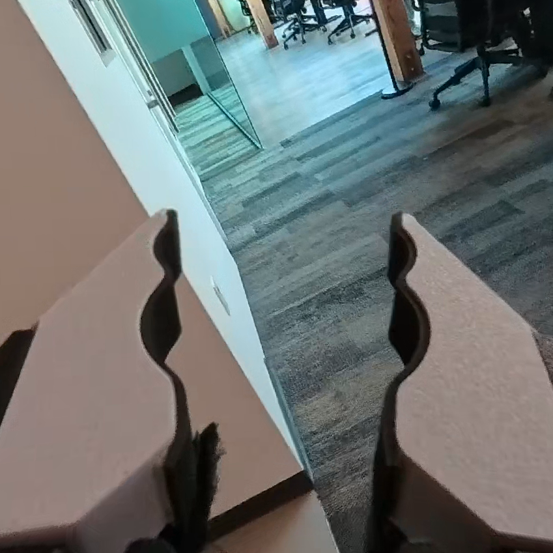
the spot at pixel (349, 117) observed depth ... 158.1 inches
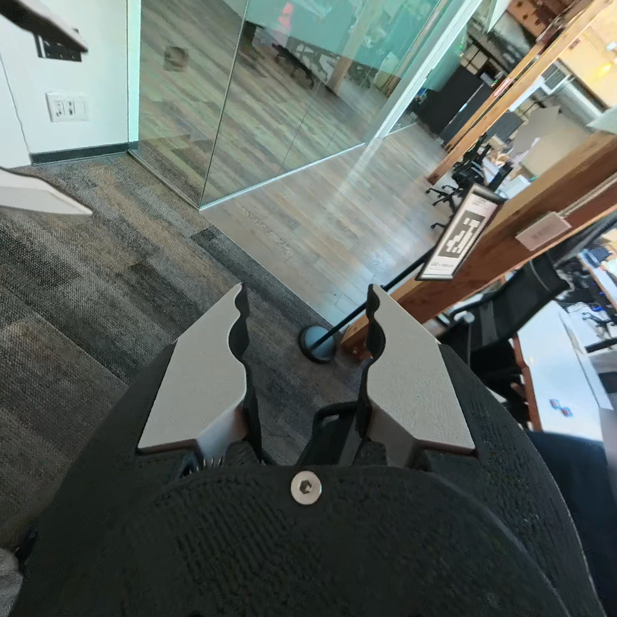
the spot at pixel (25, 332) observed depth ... 36.8 inches
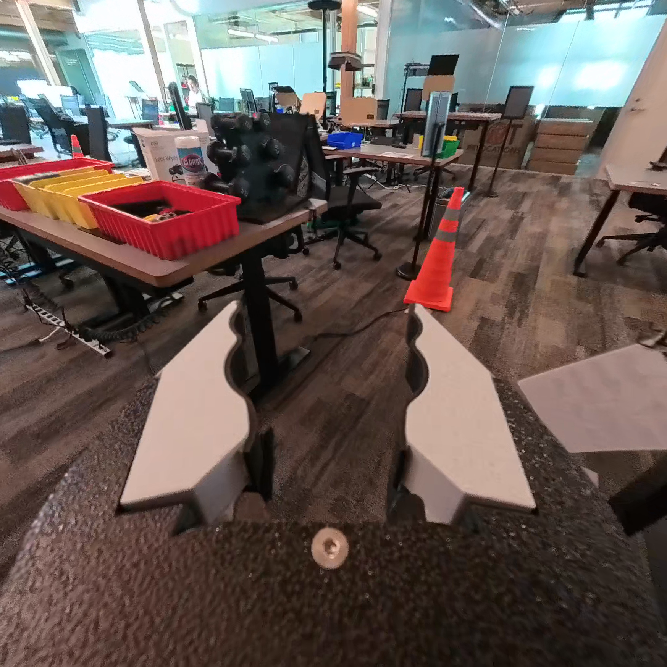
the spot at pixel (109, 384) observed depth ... 57.7 inches
